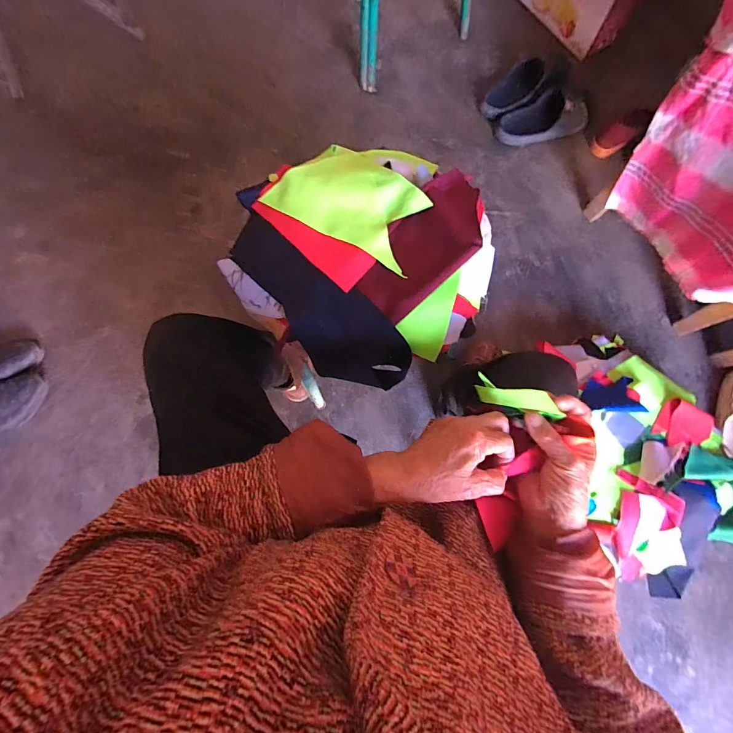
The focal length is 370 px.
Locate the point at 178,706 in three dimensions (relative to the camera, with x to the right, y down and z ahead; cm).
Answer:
(-7.6, 13.7, 14.9)

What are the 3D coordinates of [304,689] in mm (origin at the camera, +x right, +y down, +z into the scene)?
(-30, 154, 177)

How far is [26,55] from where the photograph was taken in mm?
1061

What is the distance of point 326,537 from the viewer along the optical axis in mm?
275

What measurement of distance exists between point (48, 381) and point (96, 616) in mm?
952

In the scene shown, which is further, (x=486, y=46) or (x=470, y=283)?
(x=486, y=46)

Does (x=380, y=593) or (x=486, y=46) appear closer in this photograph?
(x=380, y=593)

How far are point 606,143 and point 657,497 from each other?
0.857m

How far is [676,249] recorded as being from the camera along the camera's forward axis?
28.30 inches

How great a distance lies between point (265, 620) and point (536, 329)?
0.874 meters

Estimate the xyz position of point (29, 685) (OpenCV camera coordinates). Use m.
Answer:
(-0.134, 0.127, 0.147)

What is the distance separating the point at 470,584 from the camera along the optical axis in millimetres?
274

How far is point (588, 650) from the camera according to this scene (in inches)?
11.93

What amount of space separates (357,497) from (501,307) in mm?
718

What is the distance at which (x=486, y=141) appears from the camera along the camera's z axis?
99.6 centimetres

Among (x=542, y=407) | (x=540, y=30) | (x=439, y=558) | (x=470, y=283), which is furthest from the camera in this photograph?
(x=540, y=30)

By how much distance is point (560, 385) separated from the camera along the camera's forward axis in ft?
1.453

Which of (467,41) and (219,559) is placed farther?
(467,41)

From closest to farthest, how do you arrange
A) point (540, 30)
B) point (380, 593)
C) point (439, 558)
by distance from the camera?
point (380, 593), point (439, 558), point (540, 30)

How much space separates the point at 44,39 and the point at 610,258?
66.27 inches

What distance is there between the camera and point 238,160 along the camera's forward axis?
1031 mm

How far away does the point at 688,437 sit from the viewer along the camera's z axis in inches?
28.30

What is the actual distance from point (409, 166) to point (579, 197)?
2.292 feet
